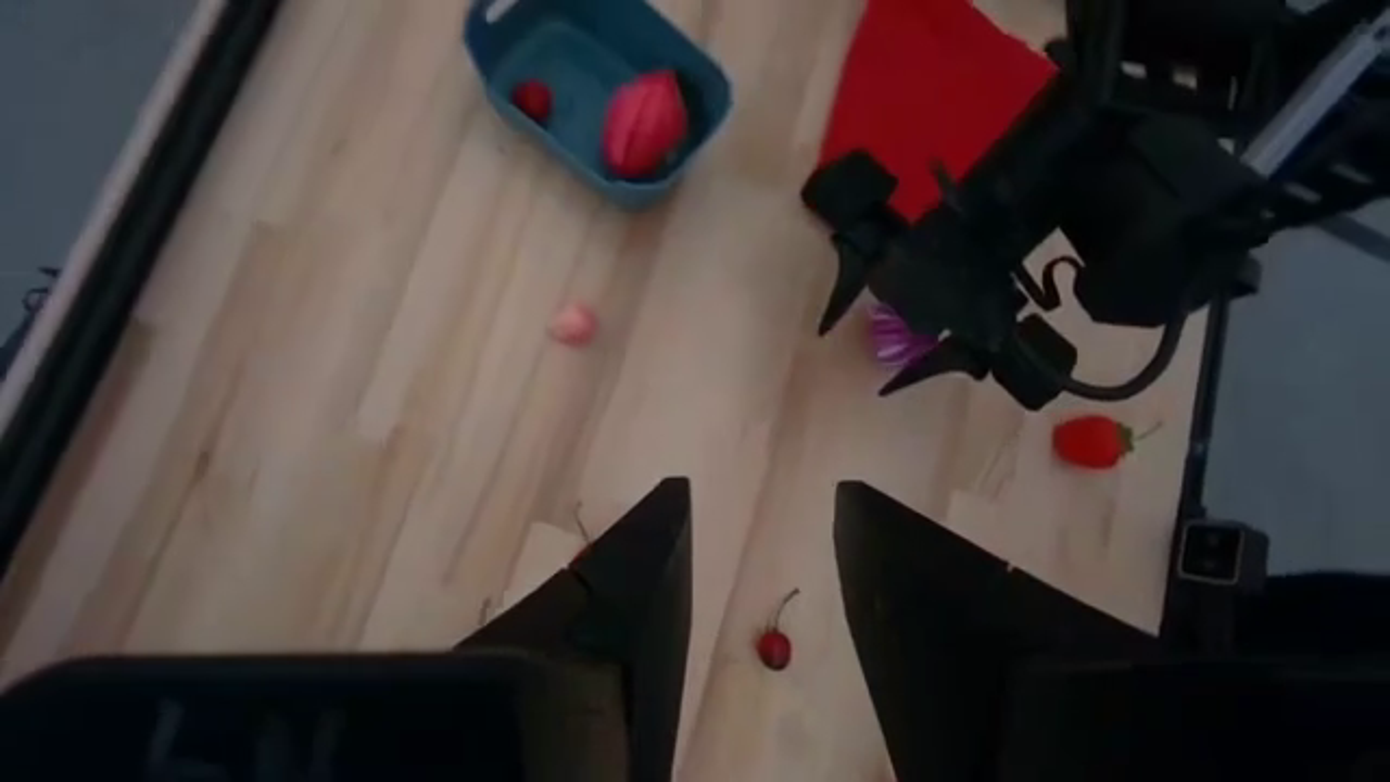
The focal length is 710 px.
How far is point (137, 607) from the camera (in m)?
0.377
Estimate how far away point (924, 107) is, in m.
0.525
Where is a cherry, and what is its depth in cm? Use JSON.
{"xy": [774, 644], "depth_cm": 44.4}
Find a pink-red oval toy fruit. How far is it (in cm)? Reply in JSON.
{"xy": [643, 120], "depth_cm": 44.3}
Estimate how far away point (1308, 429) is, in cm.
164.0
